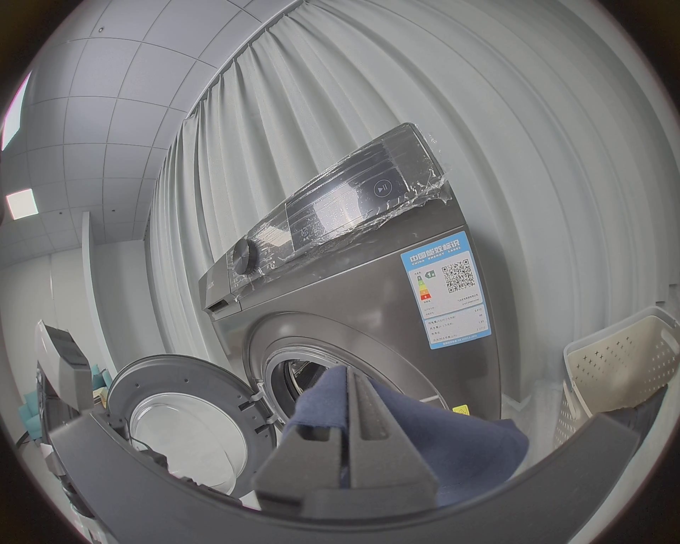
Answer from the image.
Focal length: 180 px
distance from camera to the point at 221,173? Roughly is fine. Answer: About 99 cm from the camera.
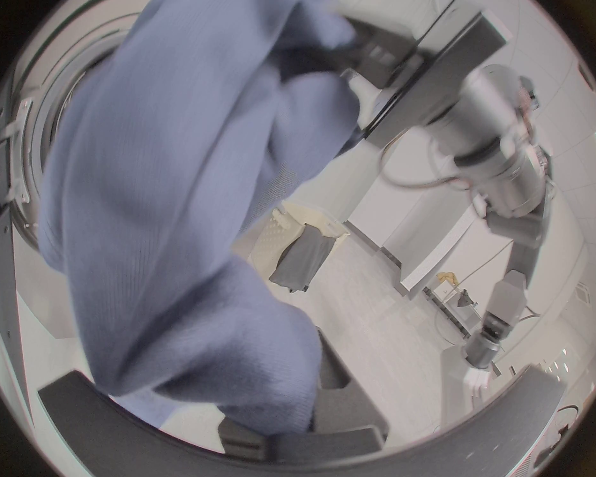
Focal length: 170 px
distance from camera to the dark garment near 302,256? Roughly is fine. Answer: About 60 cm from the camera.
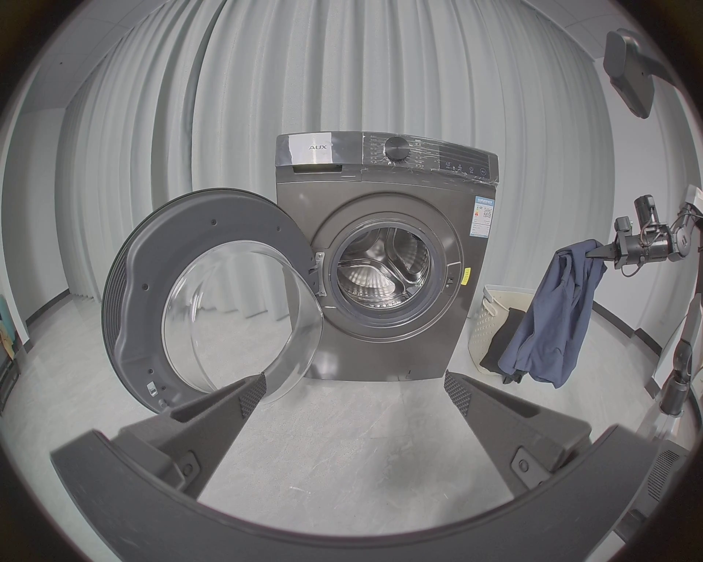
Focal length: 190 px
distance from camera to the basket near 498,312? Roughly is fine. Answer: About 63 cm from the camera.
